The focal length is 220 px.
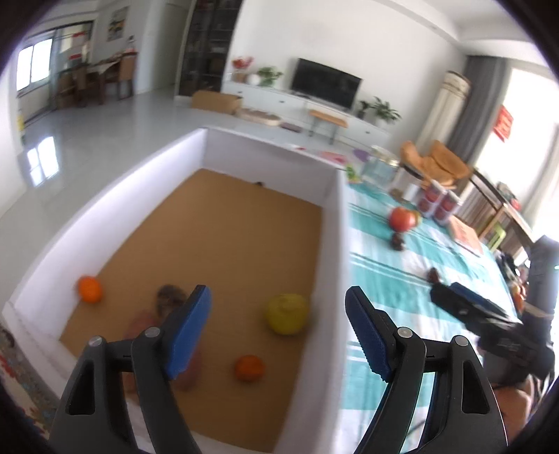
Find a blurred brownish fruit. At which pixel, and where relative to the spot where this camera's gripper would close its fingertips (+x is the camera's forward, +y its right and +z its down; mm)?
(168, 297), offset (82, -122, 40)

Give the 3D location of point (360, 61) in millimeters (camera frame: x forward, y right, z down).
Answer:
(1958, 1069, -2164)

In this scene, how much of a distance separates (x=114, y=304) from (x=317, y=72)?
2.990m

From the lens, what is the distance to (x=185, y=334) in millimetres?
75

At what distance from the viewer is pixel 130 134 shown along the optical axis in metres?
1.646

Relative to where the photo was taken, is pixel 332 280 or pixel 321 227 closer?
pixel 332 280

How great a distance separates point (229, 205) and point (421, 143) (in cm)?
292.7

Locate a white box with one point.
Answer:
(335,223)

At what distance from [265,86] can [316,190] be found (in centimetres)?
271.2

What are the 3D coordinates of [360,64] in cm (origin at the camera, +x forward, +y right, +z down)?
(198.3, 106.5, -212.9)

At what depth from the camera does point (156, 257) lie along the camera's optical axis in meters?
0.262

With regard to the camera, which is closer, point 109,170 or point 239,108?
point 109,170

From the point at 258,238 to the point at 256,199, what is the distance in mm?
99

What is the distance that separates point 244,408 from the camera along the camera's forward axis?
0.164 meters

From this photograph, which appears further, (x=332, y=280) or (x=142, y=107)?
(x=142, y=107)

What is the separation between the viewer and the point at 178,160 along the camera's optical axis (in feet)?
1.129

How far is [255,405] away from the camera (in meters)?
0.168

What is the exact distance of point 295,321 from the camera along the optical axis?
21.4 centimetres

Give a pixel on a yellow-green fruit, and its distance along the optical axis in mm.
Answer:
(287, 313), 214 mm

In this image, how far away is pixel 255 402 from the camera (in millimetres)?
171
